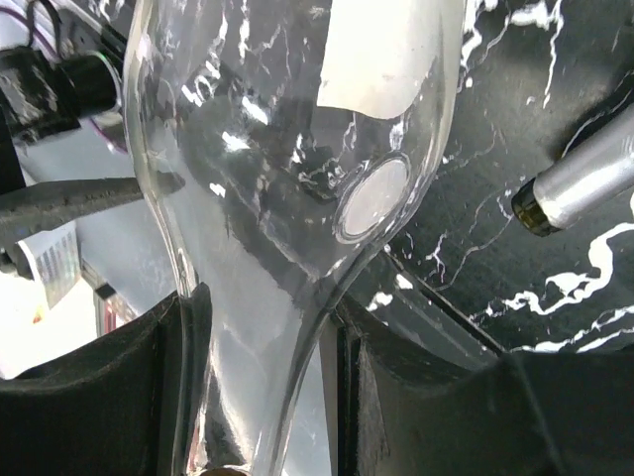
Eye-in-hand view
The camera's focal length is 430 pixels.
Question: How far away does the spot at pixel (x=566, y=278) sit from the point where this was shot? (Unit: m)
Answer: Its depth is about 0.287 m.

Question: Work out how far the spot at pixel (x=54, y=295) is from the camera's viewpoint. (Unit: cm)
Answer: Roughly 77.7 cm from the viewpoint.

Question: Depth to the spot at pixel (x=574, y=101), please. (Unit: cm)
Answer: Around 24.0 cm.

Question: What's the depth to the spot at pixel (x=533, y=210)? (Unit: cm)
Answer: About 21.7 cm.

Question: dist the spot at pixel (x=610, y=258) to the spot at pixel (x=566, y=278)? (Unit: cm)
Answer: Just about 2.8 cm.

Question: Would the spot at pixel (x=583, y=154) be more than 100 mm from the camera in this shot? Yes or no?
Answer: Yes.

